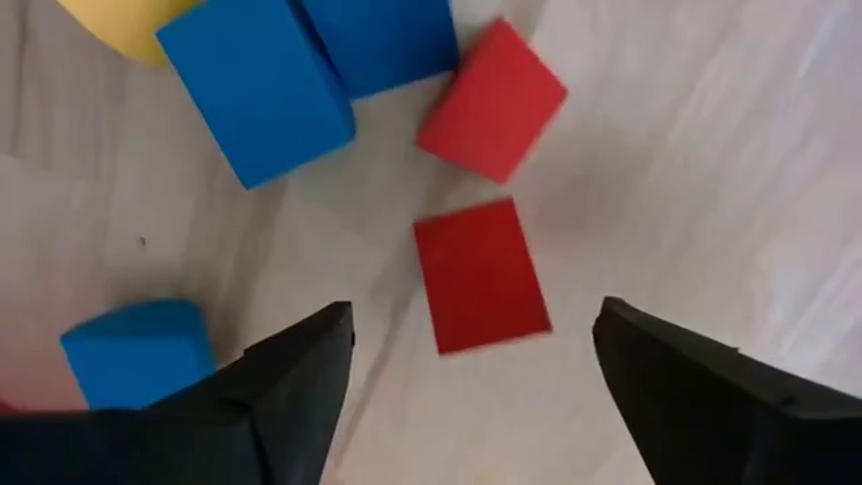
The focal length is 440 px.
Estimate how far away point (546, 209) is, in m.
0.132
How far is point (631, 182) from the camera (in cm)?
13.0
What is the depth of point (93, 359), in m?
0.125
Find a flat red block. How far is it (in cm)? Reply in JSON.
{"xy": [481, 275], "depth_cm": 12.1}
